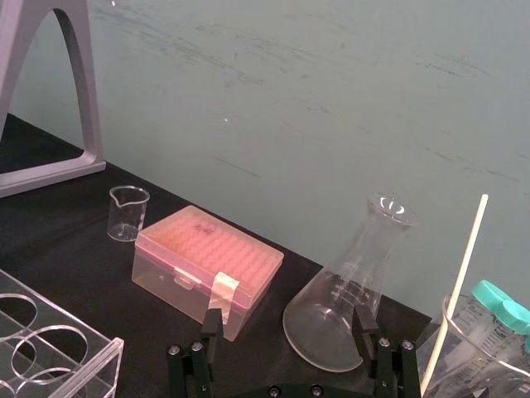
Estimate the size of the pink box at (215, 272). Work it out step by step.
Physical span ≈ 11.8 cm
Edge pixels: (144, 229), (260, 299)
Apparent span = sqrt((260 - 144)^2 + (299 - 229)^2) = 135 px
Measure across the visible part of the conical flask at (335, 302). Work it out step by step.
Physical span ≈ 15.8 cm
Edge pixels: (312, 364), (378, 194)
Apparent span = sqrt((378 - 312)^2 + (364 - 194)^2) = 182 px
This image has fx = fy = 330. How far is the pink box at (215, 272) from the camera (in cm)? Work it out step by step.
Depth = focal length * physical span / apparent span = 330 * 11.8 / 135 = 28.8 cm
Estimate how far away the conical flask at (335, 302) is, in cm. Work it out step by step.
Depth = focal length * physical span / apparent span = 330 * 15.8 / 182 = 28.6 cm
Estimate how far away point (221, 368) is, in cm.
25.7
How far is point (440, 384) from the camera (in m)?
0.26
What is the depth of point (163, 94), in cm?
71.8
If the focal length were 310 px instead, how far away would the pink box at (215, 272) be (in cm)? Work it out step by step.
Depth = focal length * physical span / apparent span = 310 * 11.8 / 135 = 27.1 cm
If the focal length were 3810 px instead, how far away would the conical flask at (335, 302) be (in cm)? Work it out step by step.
Depth = focal length * physical span / apparent span = 3810 * 15.8 / 182 = 330.8 cm
